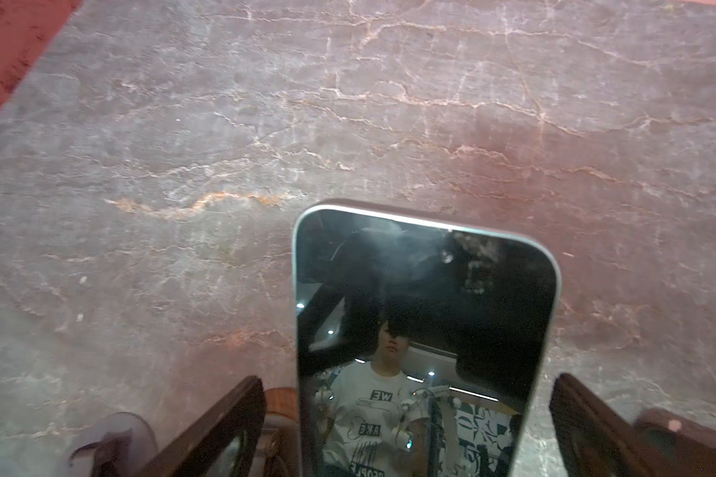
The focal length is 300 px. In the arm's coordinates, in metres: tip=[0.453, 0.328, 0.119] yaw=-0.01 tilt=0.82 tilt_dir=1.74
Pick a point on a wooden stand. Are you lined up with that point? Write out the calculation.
Wooden stand: at (280, 403)
Where the gripper would land if it went straight down: (399, 394)
Gap right in the image ~ -0.096 m
Gap up in the image ~ -0.021 m
Image right, in the arm's axes = (cos(yaw), sin(yaw)) = (cos(-0.01), sin(-0.01)) = (1.000, -0.010)
Image up, in the arm's axes = (-sin(yaw), cos(yaw)) = (0.010, 1.000)
Move = gap right * image right + gap up * image up = -0.096 * (1.000, -0.010) + (-0.021) * (0.010, 1.000) = (-0.096, -0.020) m
New position = tip + move = (0.453, 0.328) + (-0.096, -0.020) = (0.357, 0.308) m
Length of the move = sqrt((-0.096)**2 + (-0.020)**2) = 0.098 m
Lined up (within 0.02 m)? 0.098 >= 0.02, so no
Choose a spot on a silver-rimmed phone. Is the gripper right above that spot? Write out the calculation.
Silver-rimmed phone: at (425, 316)
Where the gripper would land if it went straight down: (399, 394)
Gap right in the image ~ 0.011 m
Gap up in the image ~ 0.021 m
Image right, in the arm's axes = (cos(yaw), sin(yaw)) = (cos(-0.01), sin(-0.01)) = (1.000, -0.010)
Image up, in the arm's axes = (-sin(yaw), cos(yaw)) = (0.010, 1.000)
Move = gap right * image right + gap up * image up = 0.011 * (1.000, -0.010) + 0.021 * (0.010, 1.000) = (0.011, 0.021) m
New position = tip + move = (0.453, 0.328) + (0.011, 0.021) = (0.464, 0.349) m
Length of the move = sqrt(0.011**2 + 0.021**2) = 0.024 m
Lined up (within 0.02 m)? 0.024 >= 0.02, so no
